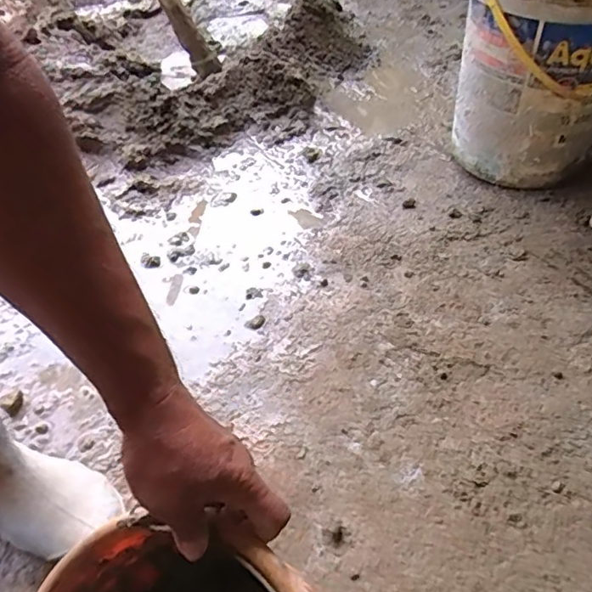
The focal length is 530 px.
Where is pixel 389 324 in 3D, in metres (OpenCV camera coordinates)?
(0.143, 0.044, 0.807)

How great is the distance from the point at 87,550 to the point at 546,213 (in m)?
0.867

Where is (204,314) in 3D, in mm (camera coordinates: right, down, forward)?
(-143, 29, 855)

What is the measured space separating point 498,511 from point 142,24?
157.8 cm

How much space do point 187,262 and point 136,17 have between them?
1.032 m

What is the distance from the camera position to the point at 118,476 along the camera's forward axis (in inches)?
26.97

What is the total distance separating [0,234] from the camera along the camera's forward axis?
1.094 feet

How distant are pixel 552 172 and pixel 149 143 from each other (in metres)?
0.821

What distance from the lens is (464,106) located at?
3.225ft

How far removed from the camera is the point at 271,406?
0.737 meters

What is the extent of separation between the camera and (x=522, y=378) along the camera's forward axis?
0.718 meters

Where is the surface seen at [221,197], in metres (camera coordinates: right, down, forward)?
(-0.148, -0.197, 1.068)

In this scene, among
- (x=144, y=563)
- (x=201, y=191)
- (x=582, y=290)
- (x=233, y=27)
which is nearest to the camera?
(x=144, y=563)

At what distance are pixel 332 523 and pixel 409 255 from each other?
1.543 ft

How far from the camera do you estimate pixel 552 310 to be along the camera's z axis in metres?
0.794

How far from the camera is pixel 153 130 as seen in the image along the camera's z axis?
1.162 m

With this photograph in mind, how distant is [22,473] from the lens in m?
0.602

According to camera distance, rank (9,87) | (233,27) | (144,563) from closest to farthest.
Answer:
(9,87) < (144,563) < (233,27)

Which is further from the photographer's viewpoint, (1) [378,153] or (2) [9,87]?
(1) [378,153]

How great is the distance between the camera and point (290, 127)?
1211 mm

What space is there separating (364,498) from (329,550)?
0.233 ft

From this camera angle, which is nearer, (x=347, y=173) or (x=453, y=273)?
(x=453, y=273)
